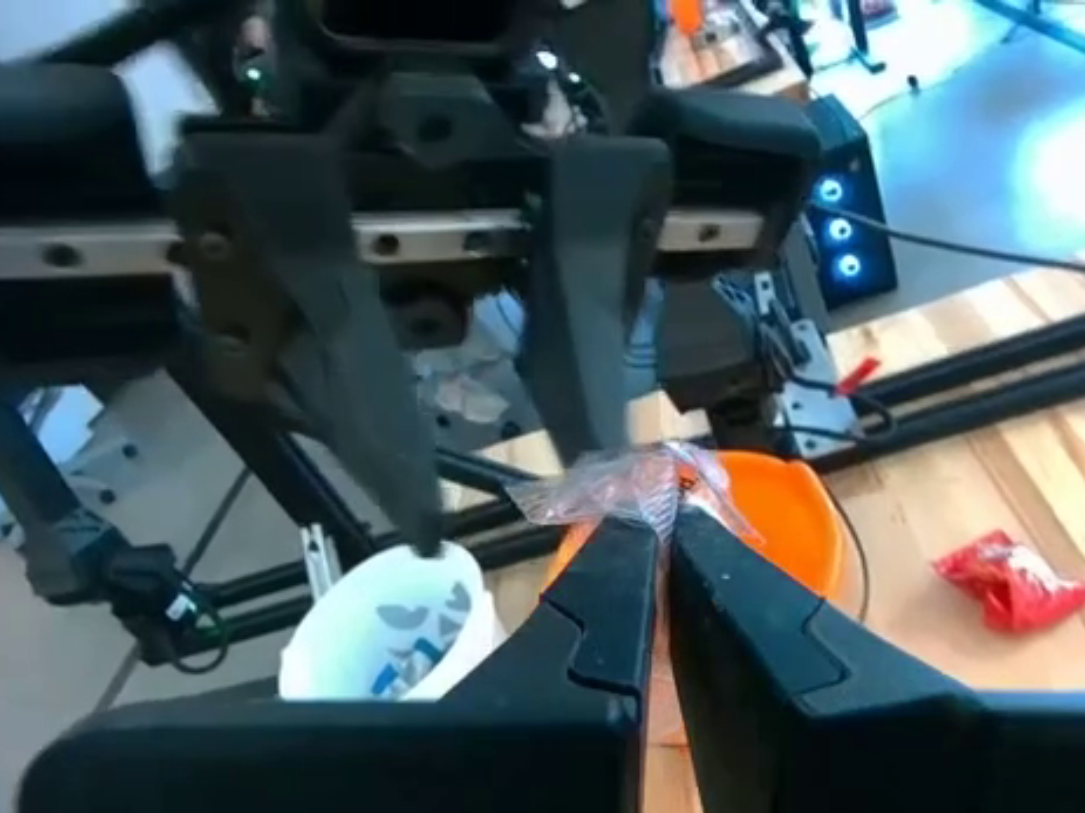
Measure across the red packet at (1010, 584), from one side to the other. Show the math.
Actual span ≈ 5.2 cm
Opposite edges: (987, 624), (1030, 551)
Apparent span = √((1030 − 987)² + (624 − 551)²) = 85 px
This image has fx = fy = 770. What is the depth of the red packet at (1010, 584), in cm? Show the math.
Depth = focal length × actual span / apparent span = 770 × 5.2 / 85 = 47.1 cm
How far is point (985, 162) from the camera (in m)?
2.70
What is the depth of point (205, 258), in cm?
13.8
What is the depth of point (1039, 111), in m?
2.84
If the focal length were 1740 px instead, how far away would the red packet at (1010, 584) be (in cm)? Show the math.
Depth = focal length × actual span / apparent span = 1740 × 5.2 / 85 = 106.4 cm
